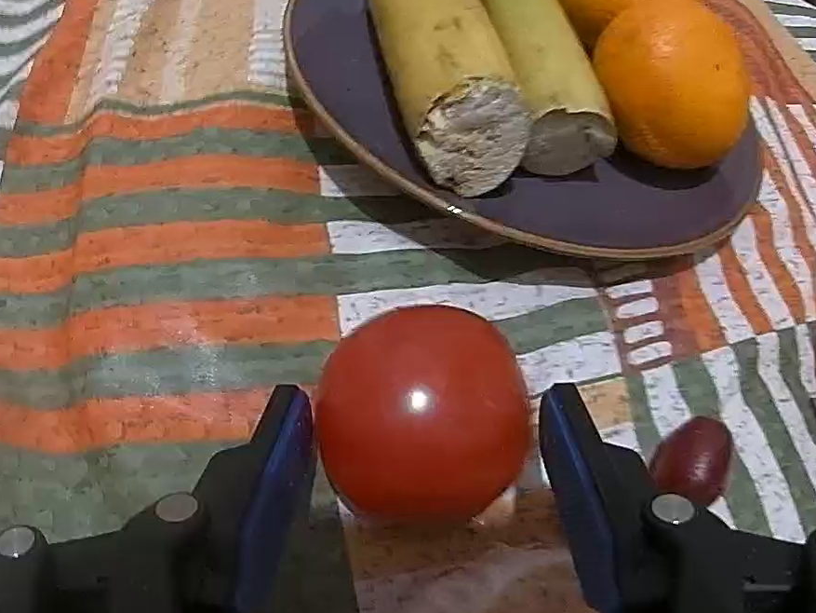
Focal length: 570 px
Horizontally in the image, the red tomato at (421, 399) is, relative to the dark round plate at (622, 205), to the left.
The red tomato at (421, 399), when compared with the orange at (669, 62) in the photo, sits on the left.
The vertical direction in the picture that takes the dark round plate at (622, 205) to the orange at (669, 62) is up.
